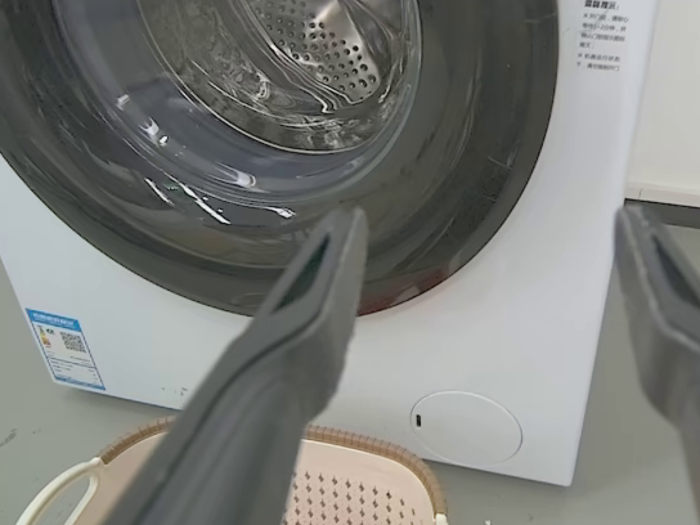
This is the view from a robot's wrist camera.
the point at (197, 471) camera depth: 8 centimetres
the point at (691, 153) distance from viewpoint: 97 centimetres
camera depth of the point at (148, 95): 61 centimetres
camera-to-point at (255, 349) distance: 9 centimetres
